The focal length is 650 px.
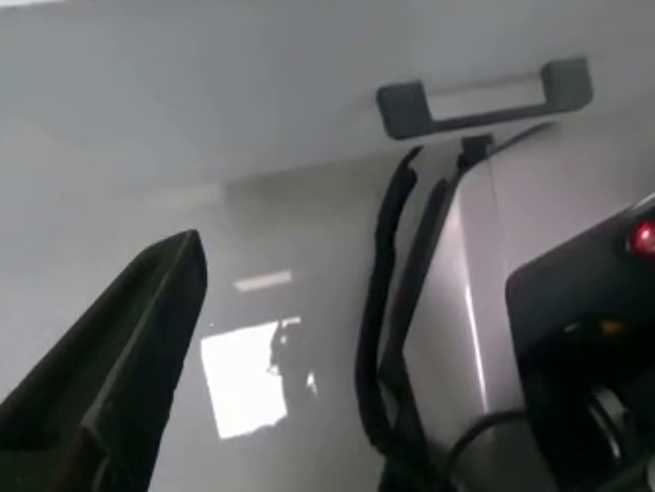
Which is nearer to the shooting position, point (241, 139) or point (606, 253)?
point (241, 139)

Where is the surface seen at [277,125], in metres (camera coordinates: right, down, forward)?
(-0.023, -0.057, 0.316)

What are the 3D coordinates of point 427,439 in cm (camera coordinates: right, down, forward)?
(7.7, 14.9, 48.3)

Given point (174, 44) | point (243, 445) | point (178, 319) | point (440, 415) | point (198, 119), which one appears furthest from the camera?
point (243, 445)

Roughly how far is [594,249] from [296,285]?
1.036ft

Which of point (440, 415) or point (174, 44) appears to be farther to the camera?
point (440, 415)

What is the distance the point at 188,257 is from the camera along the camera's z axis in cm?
12.2

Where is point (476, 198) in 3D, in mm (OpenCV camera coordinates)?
(117, -36, 494)

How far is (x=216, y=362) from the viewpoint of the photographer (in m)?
0.669

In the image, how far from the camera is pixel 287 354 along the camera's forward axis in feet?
2.211

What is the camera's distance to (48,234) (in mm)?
698

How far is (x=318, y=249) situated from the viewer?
70.9 centimetres

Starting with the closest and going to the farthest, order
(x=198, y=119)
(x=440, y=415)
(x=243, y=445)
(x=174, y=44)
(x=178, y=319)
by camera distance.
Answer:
(x=178, y=319)
(x=174, y=44)
(x=198, y=119)
(x=440, y=415)
(x=243, y=445)

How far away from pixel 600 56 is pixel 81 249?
55.9cm

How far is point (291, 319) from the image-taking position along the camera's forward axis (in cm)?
68.1

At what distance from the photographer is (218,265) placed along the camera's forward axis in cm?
70.1

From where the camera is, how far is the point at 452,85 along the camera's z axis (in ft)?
1.002

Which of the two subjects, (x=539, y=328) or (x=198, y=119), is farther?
(x=539, y=328)

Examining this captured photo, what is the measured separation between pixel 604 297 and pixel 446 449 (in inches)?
7.02

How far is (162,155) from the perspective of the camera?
0.326m

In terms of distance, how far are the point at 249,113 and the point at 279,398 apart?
1.416 ft

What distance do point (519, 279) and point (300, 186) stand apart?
307 millimetres

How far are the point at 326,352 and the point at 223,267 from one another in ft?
0.462
